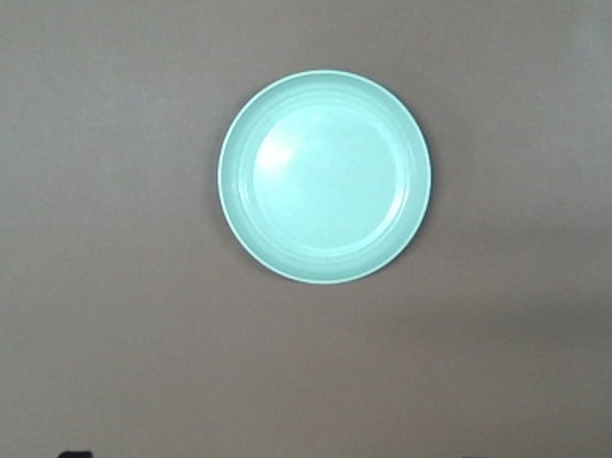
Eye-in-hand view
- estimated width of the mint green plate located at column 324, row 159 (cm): 19.9
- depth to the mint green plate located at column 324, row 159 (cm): 60.0
